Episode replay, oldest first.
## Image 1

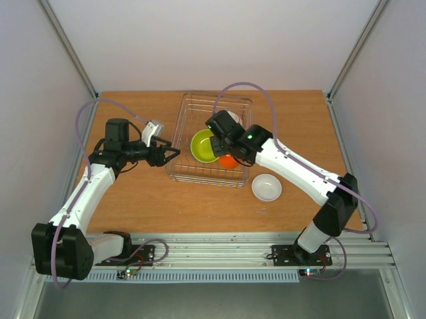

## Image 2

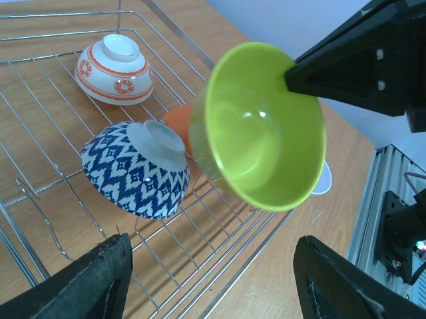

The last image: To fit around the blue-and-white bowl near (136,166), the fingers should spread 10 cm.
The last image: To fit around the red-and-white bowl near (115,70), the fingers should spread 10 cm.
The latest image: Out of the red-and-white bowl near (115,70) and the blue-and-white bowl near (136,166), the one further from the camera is the red-and-white bowl.
